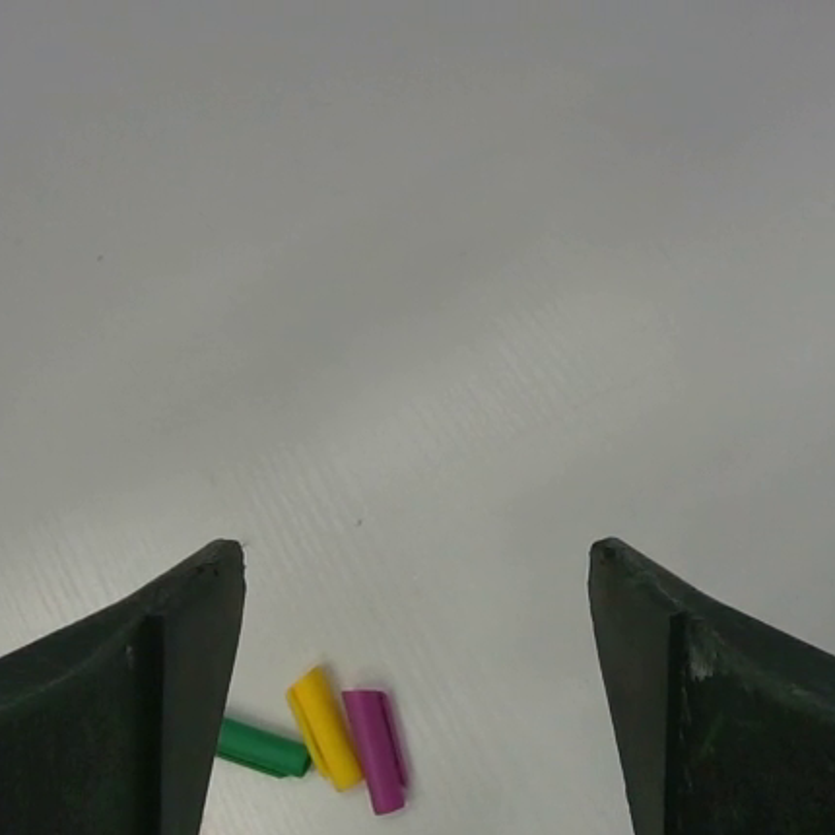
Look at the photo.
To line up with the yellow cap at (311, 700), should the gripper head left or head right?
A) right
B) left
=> B) left
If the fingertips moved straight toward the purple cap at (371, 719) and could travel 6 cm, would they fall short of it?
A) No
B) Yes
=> B) Yes
